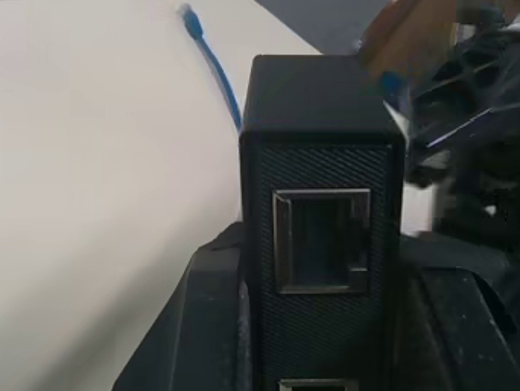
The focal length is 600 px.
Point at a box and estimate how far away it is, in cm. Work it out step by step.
Location: (321, 285)
Opposite edges: (245, 272), (399, 272)
Span in the image = 399 - 245 = 154 px
Physical span ≈ 2.1 cm
Distance = focal length · physical span / span in the image = 600 · 2.1 / 154 = 8.2 cm
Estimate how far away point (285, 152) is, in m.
0.078
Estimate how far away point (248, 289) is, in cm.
8.1
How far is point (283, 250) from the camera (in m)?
0.080
